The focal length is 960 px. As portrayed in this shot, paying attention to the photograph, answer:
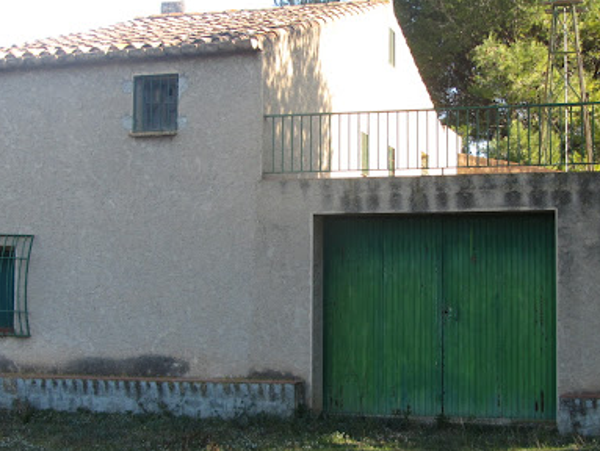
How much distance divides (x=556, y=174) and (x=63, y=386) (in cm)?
664

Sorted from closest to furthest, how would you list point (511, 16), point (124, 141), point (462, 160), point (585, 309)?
point (585, 309) < point (124, 141) < point (462, 160) < point (511, 16)

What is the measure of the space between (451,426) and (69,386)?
481 cm

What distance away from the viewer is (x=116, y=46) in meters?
12.5

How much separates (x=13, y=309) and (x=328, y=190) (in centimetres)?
469

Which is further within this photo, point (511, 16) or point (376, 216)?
point (511, 16)

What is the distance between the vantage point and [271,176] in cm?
1214

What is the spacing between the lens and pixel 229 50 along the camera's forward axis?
11930 mm

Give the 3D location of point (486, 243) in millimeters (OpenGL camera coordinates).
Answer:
(2275, -220, -11561)

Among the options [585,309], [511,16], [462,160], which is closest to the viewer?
[585,309]

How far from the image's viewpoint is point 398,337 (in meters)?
11.8

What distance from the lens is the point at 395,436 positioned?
10.4 m

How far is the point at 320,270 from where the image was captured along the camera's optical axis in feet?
39.4

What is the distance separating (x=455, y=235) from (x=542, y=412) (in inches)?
92.6

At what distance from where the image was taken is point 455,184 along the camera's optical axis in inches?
436

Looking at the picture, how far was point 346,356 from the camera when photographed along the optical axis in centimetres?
1200

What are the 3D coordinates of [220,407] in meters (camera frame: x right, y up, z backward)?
(-0.95, -2.19, -11.61)

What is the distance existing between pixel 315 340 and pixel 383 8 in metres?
8.01

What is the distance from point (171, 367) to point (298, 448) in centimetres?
294

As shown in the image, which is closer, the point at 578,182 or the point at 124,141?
the point at 578,182

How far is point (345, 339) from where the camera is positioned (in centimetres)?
1202

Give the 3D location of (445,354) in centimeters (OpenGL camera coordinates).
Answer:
(178, -158, -1162)

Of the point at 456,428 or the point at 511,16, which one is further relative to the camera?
the point at 511,16
